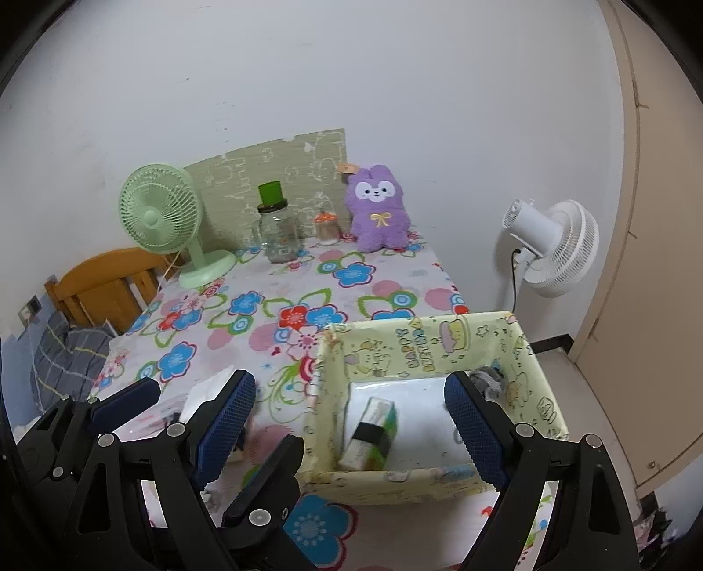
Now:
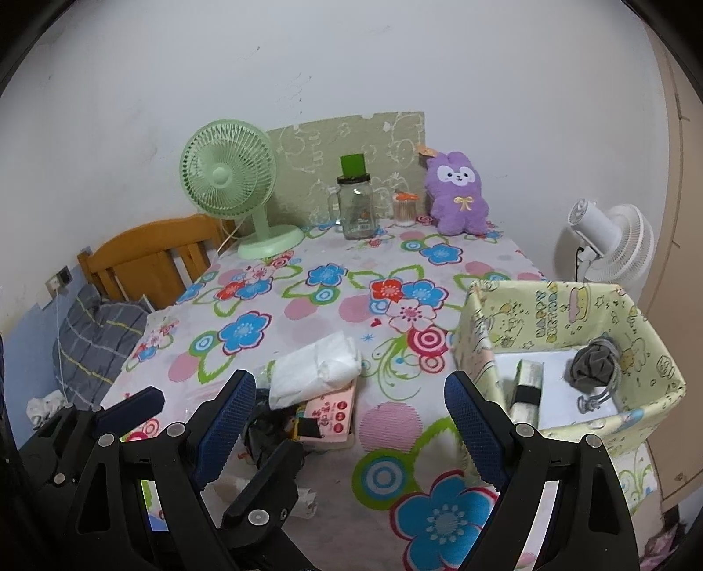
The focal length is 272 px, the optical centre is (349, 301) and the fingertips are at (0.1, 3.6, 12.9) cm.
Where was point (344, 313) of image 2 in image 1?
[253, 342]
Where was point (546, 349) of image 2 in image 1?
[427, 376]
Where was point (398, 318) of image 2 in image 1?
[295, 346]
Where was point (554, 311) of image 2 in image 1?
[423, 344]
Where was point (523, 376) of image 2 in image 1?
[368, 413]
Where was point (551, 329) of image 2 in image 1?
[426, 360]
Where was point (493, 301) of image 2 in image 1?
[352, 340]
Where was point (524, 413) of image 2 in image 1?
[355, 451]
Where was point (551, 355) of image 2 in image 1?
[434, 381]
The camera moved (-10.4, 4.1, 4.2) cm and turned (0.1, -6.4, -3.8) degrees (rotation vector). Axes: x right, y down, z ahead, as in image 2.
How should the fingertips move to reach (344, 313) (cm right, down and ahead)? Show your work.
Match in image 1: (253, 342)
Lens distortion: too large to triangulate
Depth by eye ~ 37.9 cm
Right of the camera ~ -0.6 cm
Down from the camera ~ 1.8 cm
Offset = (right, down, depth) - fingertips = (-0.6, 1.8, 37.9) - (0.1, 3.6, 12.9) = (-0.7, -1.8, 25.0) cm
Between the fingers? no
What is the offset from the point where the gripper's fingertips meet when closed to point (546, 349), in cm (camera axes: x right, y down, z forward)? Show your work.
Match in image 1: (427, 376)
Lens distortion: too large to triangulate
Depth by eye ~ 23.9 cm
Right of the camera ~ 21.8 cm
Down from the camera ~ 5.3 cm
Offset = (right, down, depth) - fingertips = (21.8, 5.3, 23.9) - (0.1, 3.6, 12.9) = (21.7, 1.7, 11.0) cm
Between the fingers? no
